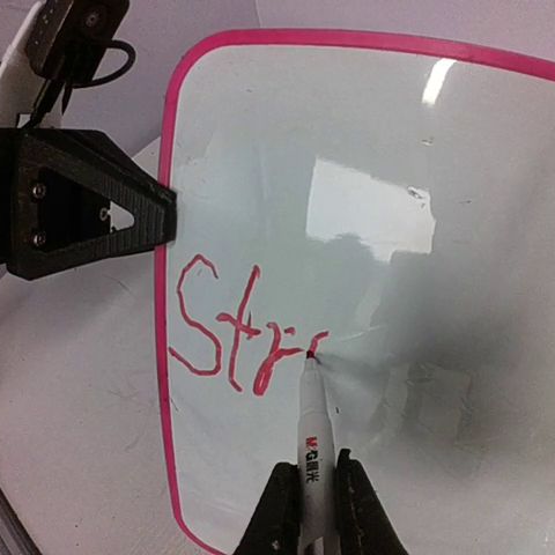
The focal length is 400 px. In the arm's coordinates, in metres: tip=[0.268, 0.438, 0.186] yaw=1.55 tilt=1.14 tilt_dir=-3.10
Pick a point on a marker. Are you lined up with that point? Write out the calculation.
Marker: at (313, 426)
Spot straight below the gripper: (353, 520)
Offset right in the image ~ -0.002 m
Offset up in the image ~ 0.012 m
Image right, in the arm's axes = (cos(yaw), sin(yaw)) = (cos(1.55), sin(1.55)) = (0.021, 1.000)
Image up, in the arm's axes = (-sin(yaw), cos(yaw)) = (-1.000, 0.021)
Move = offset right * image right + offset up * image up = -0.002 * (0.021, 1.000) + 0.012 * (-1.000, 0.021) = (-0.012, -0.002) m
Goal = tip + move = (0.268, 0.438) + (-0.012, -0.002) = (0.256, 0.436) m
Length of the move = sqrt((-0.012)**2 + (-0.002)**2) = 0.012 m
Lined up (within 0.02 m)? 0.012 < 0.02, so yes
